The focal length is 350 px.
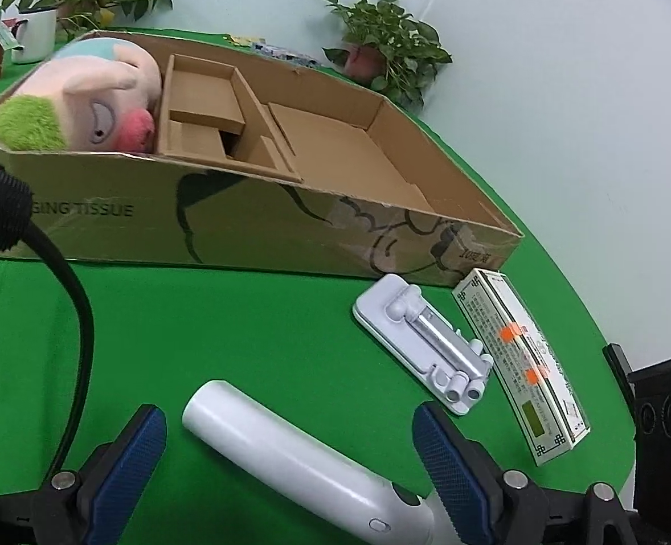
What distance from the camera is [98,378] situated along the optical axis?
0.13 metres

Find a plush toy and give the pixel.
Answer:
(89, 97)

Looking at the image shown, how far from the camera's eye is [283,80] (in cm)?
45.6

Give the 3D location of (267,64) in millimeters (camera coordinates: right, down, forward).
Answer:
(-85, -301, 432)

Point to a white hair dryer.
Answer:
(288,456)

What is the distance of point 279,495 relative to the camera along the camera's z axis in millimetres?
134

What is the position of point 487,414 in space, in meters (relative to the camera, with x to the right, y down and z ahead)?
(0.119, 0.103, 0.232)

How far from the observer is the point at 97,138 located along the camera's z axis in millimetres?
154

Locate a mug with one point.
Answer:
(35,35)

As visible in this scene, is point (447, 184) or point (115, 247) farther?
point (447, 184)

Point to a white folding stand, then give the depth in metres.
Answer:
(425, 348), 0.230 metres

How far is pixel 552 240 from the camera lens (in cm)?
68.6

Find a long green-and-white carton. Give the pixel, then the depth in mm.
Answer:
[522, 365], 248 mm

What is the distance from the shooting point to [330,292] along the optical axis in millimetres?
245

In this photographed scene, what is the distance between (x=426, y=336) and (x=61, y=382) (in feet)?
0.73

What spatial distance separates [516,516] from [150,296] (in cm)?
19.3

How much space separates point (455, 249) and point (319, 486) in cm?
22.7

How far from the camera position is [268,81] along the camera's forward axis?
449 millimetres

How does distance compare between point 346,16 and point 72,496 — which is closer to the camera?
point 72,496

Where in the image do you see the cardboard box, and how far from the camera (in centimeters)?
(231,217), 18.6 centimeters

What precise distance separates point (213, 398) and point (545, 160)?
0.86m

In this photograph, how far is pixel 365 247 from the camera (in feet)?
0.80

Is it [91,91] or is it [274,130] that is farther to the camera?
[274,130]
